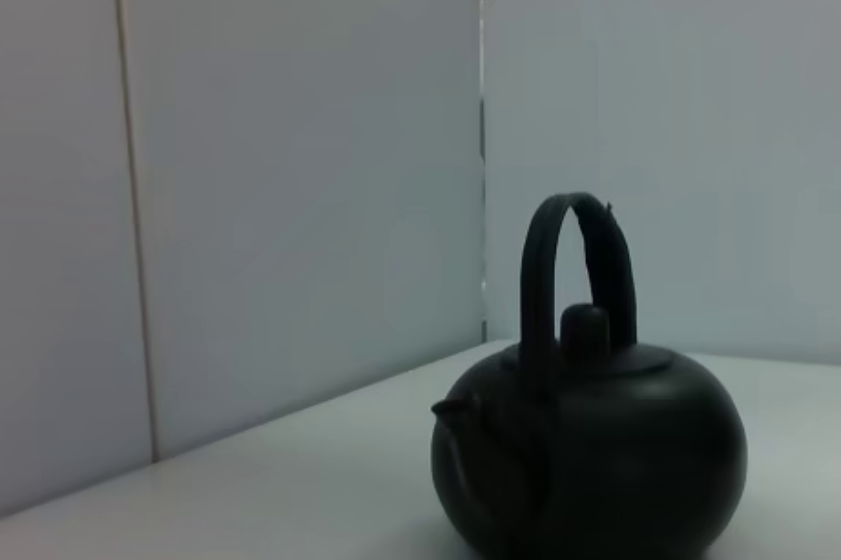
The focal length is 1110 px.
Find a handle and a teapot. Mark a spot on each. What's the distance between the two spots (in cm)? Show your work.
Handle: at (606, 252), depth ≈ 49.1 cm
Teapot: at (590, 447), depth ≈ 42.5 cm
Gap in the image plane ≈ 8.4 cm
Depth gap = 49.1 - 42.5 = 6.6 cm
Distance = sqrt(gap in the image plane^2 + depth gap^2) = sqrt(8.4^2 + 6.6^2) = 10.7 cm
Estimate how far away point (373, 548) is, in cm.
50.4
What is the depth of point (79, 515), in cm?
55.8
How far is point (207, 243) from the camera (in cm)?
66.2
